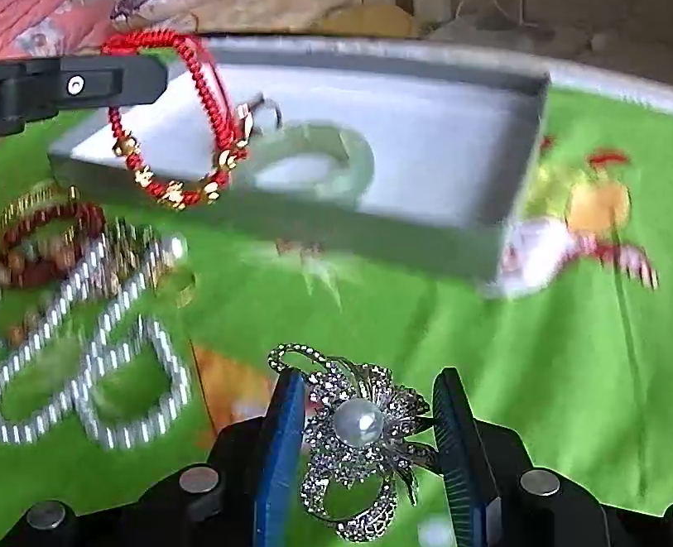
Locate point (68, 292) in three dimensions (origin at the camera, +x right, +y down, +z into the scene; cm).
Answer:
(-12.9, 1.0, 22.1)

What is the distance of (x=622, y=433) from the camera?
0.149 meters

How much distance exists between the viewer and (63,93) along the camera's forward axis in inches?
5.30

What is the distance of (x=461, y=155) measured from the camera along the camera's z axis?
0.280 metres

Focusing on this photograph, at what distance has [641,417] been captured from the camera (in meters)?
0.151

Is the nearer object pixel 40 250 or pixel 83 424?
pixel 83 424

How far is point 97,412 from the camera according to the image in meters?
0.183

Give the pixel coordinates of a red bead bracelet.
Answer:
[41, 243]

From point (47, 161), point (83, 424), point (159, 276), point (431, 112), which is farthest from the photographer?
point (47, 161)

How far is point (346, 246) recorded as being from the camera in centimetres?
22.8

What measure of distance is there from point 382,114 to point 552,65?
171 mm

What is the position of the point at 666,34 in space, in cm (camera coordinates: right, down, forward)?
(64.5, -47.2, 77.0)

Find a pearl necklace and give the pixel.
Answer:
[91,367]

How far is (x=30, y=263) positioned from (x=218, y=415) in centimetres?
15.1

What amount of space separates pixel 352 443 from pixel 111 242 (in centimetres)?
18.3

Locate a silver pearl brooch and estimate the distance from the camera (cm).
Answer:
(360, 442), 11.4 cm

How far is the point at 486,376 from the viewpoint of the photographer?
17.6cm

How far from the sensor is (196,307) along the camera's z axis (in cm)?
22.0

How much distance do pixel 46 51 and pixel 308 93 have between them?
1007 mm

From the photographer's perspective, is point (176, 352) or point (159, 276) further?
point (159, 276)

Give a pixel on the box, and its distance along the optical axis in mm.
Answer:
[447, 243], 199 mm
